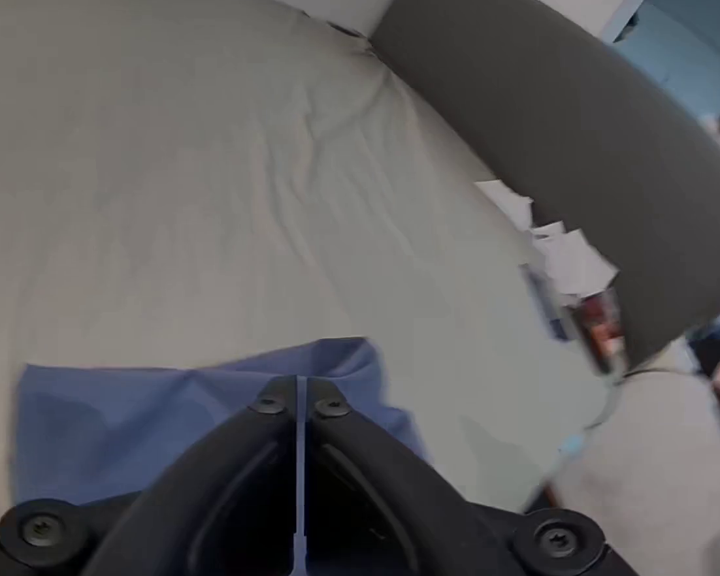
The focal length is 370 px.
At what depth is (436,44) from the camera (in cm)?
107.4

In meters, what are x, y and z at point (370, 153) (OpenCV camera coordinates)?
(0.022, -0.241, 0.642)

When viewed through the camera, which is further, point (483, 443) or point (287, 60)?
point (287, 60)

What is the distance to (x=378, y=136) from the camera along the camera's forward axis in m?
0.724

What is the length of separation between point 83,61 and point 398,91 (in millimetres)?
965

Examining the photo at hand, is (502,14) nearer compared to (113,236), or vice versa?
(113,236)

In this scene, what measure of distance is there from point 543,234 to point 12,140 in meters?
1.034

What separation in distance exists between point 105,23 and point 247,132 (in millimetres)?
341

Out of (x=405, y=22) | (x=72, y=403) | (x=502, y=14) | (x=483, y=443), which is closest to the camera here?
(x=72, y=403)

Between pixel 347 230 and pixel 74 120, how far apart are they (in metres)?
0.348

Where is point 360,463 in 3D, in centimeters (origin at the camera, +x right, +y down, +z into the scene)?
(0.1, 3.7, 7.4)

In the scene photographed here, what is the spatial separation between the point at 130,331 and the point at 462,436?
12.70 inches

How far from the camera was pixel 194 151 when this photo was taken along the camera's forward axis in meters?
0.371

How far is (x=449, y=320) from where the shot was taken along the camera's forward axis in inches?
18.72

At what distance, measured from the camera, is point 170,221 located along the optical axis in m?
0.302

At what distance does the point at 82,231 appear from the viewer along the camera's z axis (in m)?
0.239

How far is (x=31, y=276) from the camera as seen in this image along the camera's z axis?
7.64 inches

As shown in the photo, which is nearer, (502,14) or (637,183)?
(637,183)

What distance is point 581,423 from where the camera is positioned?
51.7cm

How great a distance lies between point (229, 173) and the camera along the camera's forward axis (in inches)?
15.24

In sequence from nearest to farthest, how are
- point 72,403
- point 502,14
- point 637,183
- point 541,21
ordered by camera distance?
point 72,403 → point 637,183 → point 541,21 → point 502,14

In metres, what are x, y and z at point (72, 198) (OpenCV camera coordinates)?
(-0.243, -0.067, 0.244)

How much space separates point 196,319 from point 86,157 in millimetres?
198
